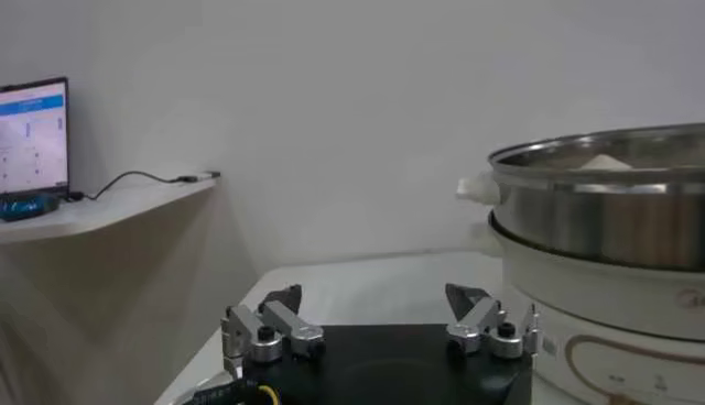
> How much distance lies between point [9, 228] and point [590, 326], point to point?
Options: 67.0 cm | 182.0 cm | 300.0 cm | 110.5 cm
67.0 cm
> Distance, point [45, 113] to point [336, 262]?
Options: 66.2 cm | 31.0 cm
66.2 cm
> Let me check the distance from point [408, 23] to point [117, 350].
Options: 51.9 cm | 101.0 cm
101.0 cm
